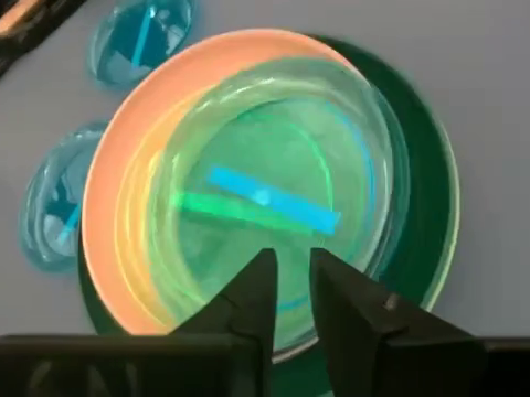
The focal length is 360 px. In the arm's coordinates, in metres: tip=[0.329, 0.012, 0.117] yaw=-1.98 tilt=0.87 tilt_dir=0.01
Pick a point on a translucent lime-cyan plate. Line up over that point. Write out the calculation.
Translucent lime-cyan plate: pixel (266, 189)
Where the gripper would land: (368, 309)
Error right in the image: about -0.043 m
Error up in the image: about 0.066 m
Image right, in the arm's axes = (cos(yaw), sin(yaw)) = (cos(-1.98), sin(-1.98)) = (-0.398, -0.917)
Image up, in the arm's axes = (-sin(yaw), cos(yaw)) = (0.917, -0.398)
Move = error right * image right + error up * image up = -0.043 * (-0.398, -0.917) + 0.066 * (0.917, -0.398) = (0.078, 0.013) m
New position = tip + move = (0.329, 0.012) + (0.078, 0.013) = (0.407, 0.025) m
Distance to move = sqrt(0.078^2 + 0.013^2) = 0.079 m
Lined up to begin with (within 0.02 m)? 0.079 >= 0.02, so no
